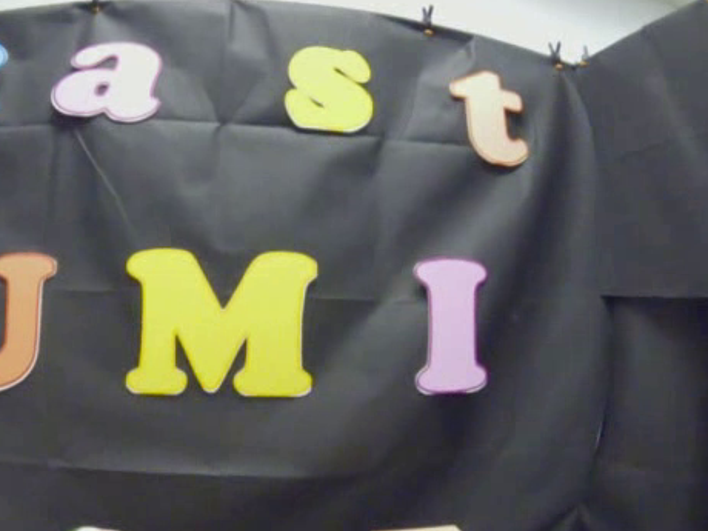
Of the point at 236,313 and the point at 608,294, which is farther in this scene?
the point at 608,294

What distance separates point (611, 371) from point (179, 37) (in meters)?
1.286

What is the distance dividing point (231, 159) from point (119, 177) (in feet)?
0.726

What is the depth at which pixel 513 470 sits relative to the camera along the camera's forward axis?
0.973 m

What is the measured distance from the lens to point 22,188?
79.4cm

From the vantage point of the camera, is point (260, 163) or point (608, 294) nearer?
point (260, 163)

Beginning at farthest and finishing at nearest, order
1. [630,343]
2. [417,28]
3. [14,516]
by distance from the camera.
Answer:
[417,28], [630,343], [14,516]

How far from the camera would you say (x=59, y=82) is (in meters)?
0.841

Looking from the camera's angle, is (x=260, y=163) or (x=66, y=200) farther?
(x=260, y=163)

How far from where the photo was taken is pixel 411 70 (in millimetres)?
1115

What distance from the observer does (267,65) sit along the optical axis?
0.991 meters

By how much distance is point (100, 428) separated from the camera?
78.0 centimetres

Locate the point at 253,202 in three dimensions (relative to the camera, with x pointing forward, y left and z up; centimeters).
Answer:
(93.3, 18.7, 14.1)

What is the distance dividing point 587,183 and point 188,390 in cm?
107.7

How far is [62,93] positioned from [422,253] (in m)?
0.833

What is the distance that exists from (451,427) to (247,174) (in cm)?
71.3

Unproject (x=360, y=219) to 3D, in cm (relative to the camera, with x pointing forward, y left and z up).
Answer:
(100.2, -1.7, 10.7)

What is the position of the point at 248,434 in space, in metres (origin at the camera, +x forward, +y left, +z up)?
(0.859, 0.189, -0.361)

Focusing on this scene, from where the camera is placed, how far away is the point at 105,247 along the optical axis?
0.837 metres

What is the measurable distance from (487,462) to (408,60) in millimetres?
1063

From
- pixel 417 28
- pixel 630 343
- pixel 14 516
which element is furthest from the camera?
pixel 417 28

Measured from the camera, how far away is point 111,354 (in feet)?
2.664

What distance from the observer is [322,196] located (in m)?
0.980
